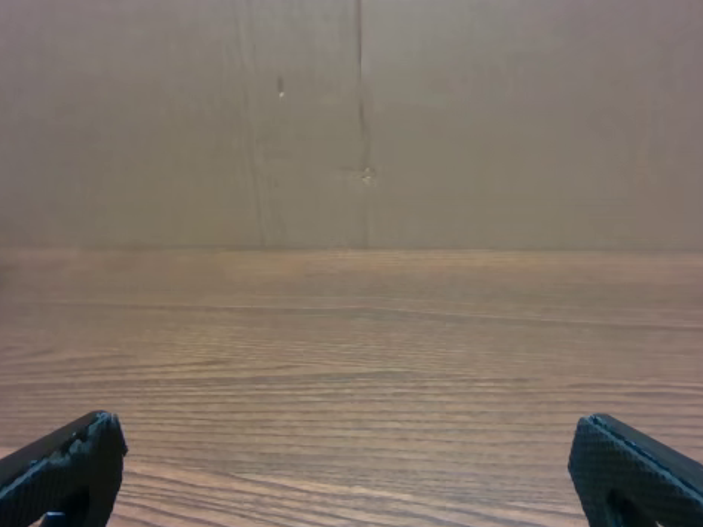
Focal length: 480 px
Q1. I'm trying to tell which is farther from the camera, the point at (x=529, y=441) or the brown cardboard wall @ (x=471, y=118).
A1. the brown cardboard wall @ (x=471, y=118)

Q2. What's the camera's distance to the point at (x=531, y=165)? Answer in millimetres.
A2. 575 mm

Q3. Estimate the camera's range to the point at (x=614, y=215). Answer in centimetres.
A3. 58.1 cm

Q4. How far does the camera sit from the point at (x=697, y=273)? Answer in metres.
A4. 0.526 m

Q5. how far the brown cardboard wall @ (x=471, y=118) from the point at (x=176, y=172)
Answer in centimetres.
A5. 39.6 cm

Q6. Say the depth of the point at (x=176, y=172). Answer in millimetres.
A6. 658 mm

